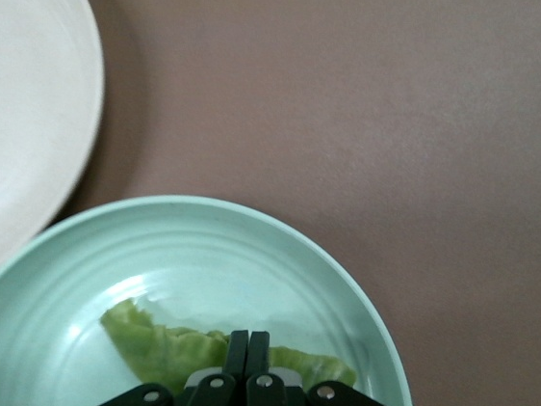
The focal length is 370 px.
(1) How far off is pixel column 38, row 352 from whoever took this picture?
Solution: The depth is 16.2cm.
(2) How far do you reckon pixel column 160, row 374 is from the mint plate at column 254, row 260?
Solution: Around 6.2cm, point to point.
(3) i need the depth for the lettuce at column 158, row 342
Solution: That's 15.6cm.
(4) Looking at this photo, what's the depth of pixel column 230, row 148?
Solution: Around 18.7cm.
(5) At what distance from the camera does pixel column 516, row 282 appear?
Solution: It's roughly 17.7cm from the lens.
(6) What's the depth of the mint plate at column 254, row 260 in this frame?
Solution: Roughly 17.0cm.
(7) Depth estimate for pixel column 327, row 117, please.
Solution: Roughly 18.9cm from the viewpoint.
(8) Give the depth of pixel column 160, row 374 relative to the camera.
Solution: About 15.3cm from the camera.
